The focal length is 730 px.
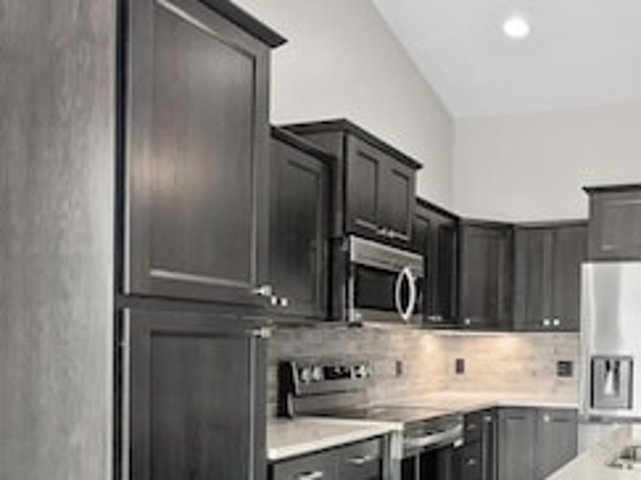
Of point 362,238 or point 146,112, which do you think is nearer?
point 146,112

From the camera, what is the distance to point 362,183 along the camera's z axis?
3714 millimetres

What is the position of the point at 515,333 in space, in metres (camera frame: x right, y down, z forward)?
(1.41, 0.67, 5.08)

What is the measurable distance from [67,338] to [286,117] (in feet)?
6.53

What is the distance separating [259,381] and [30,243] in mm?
774

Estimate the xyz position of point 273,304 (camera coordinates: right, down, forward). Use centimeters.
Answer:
(-16, 26, 291)

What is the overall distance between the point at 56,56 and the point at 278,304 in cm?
126

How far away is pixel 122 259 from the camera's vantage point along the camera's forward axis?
6.90 ft

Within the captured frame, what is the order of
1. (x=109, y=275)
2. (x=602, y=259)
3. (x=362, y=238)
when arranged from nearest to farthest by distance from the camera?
(x=109, y=275)
(x=362, y=238)
(x=602, y=259)

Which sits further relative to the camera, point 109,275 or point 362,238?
point 362,238

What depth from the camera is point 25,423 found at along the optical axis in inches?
86.5

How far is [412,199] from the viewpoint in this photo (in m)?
4.21

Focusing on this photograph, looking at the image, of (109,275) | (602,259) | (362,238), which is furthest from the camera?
(602,259)

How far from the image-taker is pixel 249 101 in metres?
2.62

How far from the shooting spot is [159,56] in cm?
228

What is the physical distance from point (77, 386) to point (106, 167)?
0.58 meters

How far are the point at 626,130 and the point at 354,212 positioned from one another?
249cm

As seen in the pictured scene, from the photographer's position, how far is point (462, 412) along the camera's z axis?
3895mm

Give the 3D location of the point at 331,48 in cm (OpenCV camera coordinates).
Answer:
(11, -103, 435)

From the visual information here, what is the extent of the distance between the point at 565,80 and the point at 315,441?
11.0 ft

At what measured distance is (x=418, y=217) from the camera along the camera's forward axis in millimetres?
4376

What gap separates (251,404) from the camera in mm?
2479
